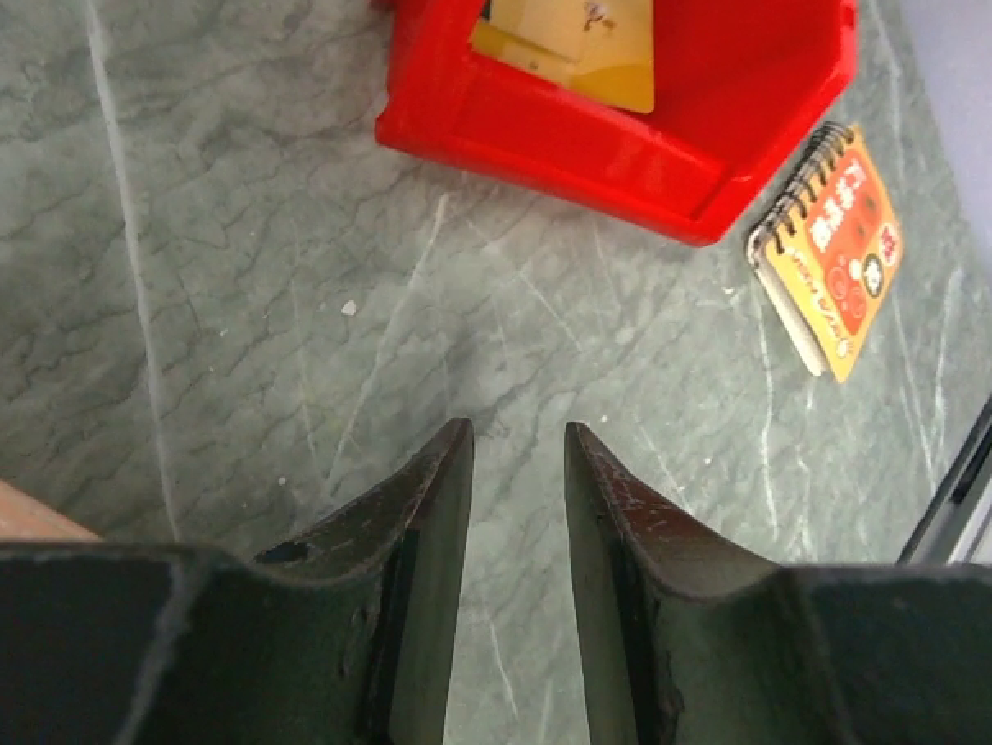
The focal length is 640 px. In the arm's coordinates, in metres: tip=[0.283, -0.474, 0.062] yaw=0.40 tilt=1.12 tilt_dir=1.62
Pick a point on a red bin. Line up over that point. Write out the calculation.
Red bin: pixel (751, 31)
Spot straight below the gripper: (437, 437)
Error right in the image ~ 0.079 m
Error up in the image ~ 0.128 m
Image right, in the arm's axes = (cos(yaw), sin(yaw)) = (cos(0.40), sin(0.40)) = (0.921, 0.389)
Image up, in the arm's axes = (-sin(yaw), cos(yaw)) = (-0.389, 0.921)
Move = error right * image right + error up * image up = 0.079 * (0.921, 0.389) + 0.128 * (-0.389, 0.921) = (0.023, 0.149) m
New position = tip + move = (0.283, -0.474) + (0.023, 0.149) = (0.306, -0.325) m
Distance to move = sqrt(0.023**2 + 0.149**2) = 0.151 m
Lined up already (within 0.02 m)? 0.151 >= 0.02, so no
